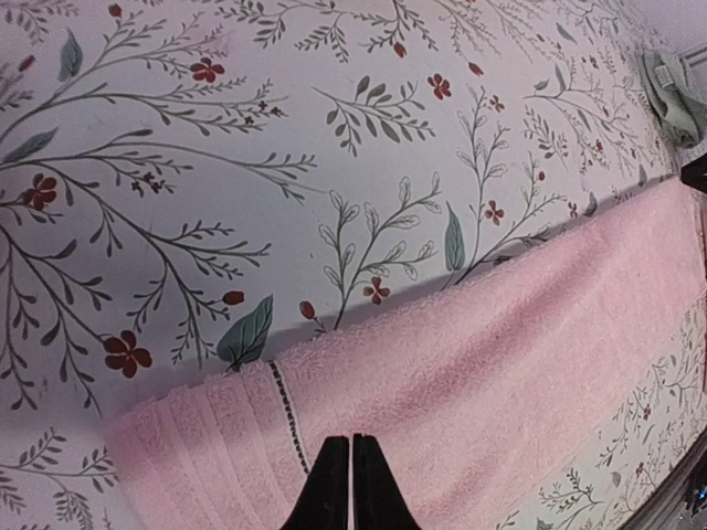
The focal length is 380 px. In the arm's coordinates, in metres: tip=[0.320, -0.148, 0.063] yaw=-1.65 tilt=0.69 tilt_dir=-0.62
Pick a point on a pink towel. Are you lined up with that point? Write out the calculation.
Pink towel: at (482, 381)
Where the gripper would land if it went straight down: (295, 401)
Gap right in the image ~ 0.099 m
Gap up in the image ~ 0.000 m
Image right, in the arm's axes = (cos(yaw), sin(yaw)) = (cos(-1.65), sin(-1.65)) = (-0.079, -0.997)
Image up, in the arm's axes = (-sin(yaw), cos(yaw)) = (0.997, -0.079)
Move = gap right * image right + gap up * image up = 0.099 * (-0.079, -0.997) + 0.000 * (0.997, -0.079) = (-0.008, -0.099) m
Goal = tip + move = (0.320, -0.148) + (-0.008, -0.099) = (0.312, -0.247) m
Length of the move = sqrt((-0.008)**2 + (-0.099)**2) = 0.099 m
Lined up (within 0.02 m)? 0.099 >= 0.02, so no
